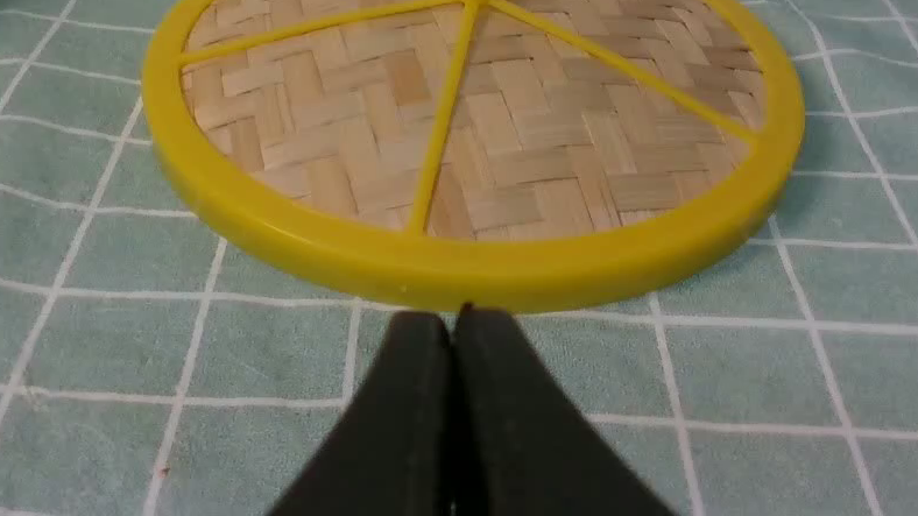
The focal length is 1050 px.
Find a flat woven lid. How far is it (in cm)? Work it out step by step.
Pixel: (472, 107)
Edge pixels: (147, 115), (804, 115)
Size in the image = 804 − 147 = 657 px
True size ≈ 23.6 cm
Depth = focal length × true size / size in the image = 1050 × 23.6 / 657 = 37.7 cm
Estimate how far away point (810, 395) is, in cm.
30.4
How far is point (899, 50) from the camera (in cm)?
46.6
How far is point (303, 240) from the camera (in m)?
0.328
